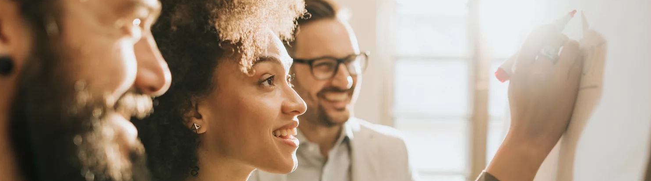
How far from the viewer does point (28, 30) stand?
282mm

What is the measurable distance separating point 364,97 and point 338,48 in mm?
334

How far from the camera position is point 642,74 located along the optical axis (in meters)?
0.49

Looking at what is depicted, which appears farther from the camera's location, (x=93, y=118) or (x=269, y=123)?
(x=269, y=123)

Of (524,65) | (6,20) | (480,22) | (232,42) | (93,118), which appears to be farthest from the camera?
(480,22)

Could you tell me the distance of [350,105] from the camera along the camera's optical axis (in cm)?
88

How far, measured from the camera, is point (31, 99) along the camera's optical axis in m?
0.30

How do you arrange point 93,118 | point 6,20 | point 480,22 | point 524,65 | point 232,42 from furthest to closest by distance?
point 480,22 > point 524,65 > point 232,42 > point 93,118 > point 6,20

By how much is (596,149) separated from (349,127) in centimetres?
44

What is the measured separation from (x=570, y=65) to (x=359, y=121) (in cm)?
48

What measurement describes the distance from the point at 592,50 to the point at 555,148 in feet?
0.47

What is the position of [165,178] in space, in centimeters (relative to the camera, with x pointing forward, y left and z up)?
(55, 17, -9)

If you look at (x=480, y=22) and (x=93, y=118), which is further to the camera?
(x=480, y=22)

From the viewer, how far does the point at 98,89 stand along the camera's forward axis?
1.05 ft

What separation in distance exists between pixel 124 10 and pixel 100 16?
16mm

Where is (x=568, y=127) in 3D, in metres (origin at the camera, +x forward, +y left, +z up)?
(0.64, -0.31, -0.05)

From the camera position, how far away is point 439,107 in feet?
6.05

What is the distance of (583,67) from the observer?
24.0 inches

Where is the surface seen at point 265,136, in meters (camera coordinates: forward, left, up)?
(0.56, 0.07, -0.05)

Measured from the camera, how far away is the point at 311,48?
2.59 ft

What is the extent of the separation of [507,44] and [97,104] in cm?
78

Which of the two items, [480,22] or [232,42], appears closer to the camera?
[232,42]

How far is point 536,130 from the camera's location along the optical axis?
660 millimetres
